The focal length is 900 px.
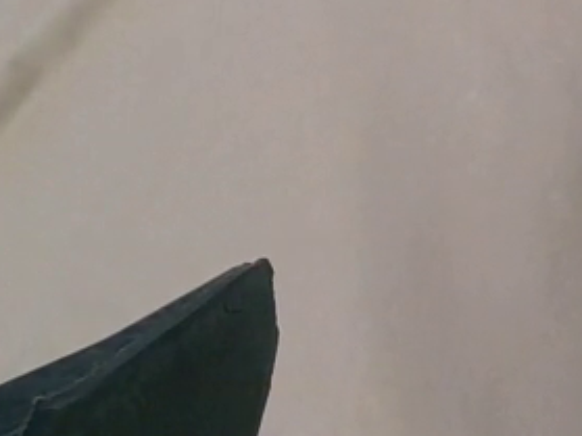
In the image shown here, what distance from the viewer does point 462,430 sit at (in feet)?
0.998

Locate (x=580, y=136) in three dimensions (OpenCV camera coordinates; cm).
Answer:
(9.8, -2.8, 29.7)

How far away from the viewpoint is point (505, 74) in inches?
12.54

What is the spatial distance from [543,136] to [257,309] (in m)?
0.183

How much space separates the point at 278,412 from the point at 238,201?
87 mm

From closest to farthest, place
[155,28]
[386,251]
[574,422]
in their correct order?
[574,422], [386,251], [155,28]

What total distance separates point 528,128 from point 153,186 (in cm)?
17.2

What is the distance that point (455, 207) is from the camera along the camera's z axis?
1.054 ft

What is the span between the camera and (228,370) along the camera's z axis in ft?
0.454

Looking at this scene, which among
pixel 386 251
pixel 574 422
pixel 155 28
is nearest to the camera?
pixel 574 422

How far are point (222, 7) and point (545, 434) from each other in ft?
0.753

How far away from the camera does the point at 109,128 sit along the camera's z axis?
432 millimetres

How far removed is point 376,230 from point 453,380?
0.064 metres

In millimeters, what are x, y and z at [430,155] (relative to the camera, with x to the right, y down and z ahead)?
(51, -23, 331)

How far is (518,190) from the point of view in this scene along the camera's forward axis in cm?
30.7

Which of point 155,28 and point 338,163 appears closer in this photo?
point 338,163

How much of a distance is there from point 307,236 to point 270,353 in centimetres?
19.8

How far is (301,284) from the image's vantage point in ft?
1.166

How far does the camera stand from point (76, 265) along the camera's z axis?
0.429m

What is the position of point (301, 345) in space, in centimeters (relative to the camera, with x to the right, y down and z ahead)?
(0.5, 4.8, 35.0)

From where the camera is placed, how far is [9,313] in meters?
0.448

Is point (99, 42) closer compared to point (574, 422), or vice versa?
point (574, 422)
